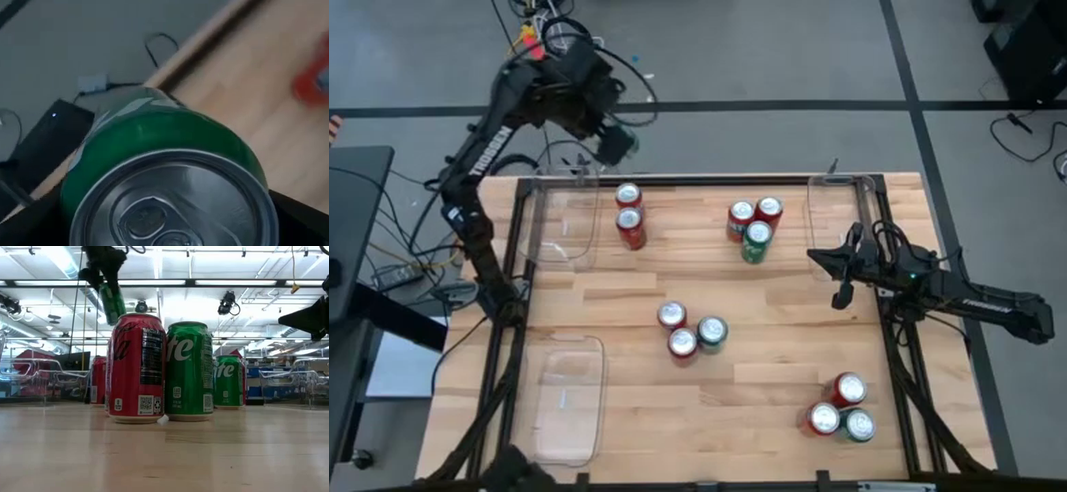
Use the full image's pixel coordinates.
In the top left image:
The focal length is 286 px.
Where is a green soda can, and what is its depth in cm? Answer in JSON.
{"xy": [164, 200], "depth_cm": 7.6}
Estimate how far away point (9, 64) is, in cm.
142.2
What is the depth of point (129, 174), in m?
0.076
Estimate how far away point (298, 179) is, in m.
0.410
